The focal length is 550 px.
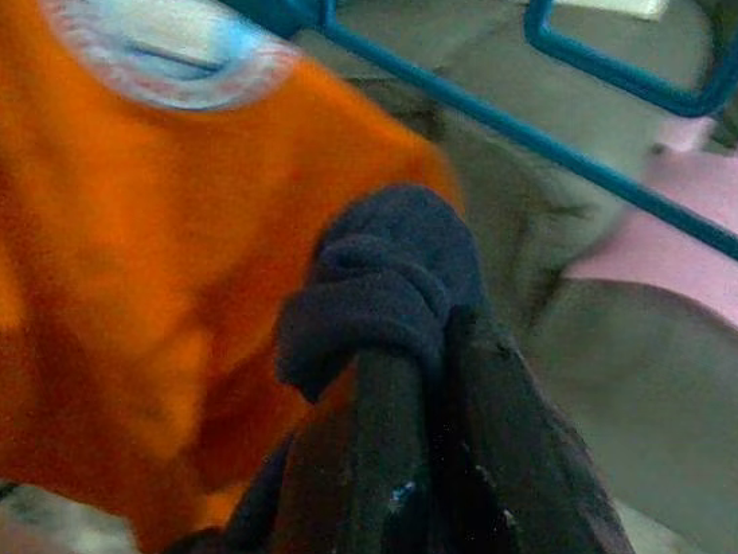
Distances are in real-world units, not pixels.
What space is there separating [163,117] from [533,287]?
1.633 ft

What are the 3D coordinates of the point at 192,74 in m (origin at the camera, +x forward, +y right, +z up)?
(0.210, -0.066, 0.076)

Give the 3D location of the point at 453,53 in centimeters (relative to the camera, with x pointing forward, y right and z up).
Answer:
(61.9, 9.6, 25.3)

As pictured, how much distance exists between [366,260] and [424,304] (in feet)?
0.050

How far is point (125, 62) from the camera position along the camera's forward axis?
0.660 feet

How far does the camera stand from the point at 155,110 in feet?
0.682

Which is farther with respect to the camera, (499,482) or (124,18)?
(124,18)

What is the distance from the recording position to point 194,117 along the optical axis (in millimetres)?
212

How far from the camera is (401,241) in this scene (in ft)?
0.337

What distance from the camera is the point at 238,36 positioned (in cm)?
20.9

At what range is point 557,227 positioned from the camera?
559 mm

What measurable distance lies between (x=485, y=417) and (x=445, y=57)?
613mm

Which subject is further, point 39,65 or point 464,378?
point 39,65

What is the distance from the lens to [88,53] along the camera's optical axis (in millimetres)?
194

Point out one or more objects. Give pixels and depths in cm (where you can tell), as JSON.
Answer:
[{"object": "orange shirt", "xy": [125, 240]}, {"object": "blue hanger", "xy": [582, 160]}, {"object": "grey sofa", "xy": [675, 400], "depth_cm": 54.8}]

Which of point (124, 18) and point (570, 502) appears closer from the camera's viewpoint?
point (570, 502)

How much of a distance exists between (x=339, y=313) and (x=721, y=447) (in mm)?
618

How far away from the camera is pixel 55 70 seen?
18.8 cm
